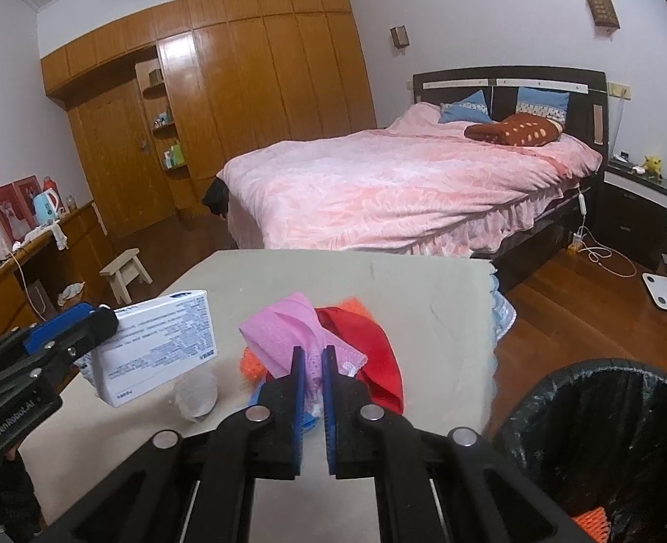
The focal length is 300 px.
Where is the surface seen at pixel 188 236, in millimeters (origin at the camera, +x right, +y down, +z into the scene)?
(-1344, -330, 2552)

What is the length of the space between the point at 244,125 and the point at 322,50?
1.34 metres

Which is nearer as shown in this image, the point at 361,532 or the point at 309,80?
the point at 361,532

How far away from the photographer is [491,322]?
34.5 cm

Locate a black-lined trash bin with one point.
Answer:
(605,414)

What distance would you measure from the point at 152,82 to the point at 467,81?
3.11 metres

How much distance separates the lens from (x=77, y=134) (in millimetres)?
2346

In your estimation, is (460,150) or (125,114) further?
(125,114)

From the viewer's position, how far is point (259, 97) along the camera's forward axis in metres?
2.79

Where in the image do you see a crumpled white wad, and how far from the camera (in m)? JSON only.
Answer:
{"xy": [197, 392], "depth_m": 0.282}

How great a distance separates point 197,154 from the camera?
2.76 meters

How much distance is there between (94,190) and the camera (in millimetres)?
2737

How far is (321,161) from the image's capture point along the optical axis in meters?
1.25

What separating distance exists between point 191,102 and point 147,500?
334.5 cm

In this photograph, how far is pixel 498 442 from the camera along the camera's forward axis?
177mm

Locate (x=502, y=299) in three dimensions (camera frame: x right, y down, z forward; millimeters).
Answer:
(310, 49, 486)

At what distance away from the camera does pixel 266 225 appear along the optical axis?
0.77m

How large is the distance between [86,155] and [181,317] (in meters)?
3.99

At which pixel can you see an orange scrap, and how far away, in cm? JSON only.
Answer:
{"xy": [250, 366], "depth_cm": 27.1}

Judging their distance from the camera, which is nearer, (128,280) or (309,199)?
(309,199)
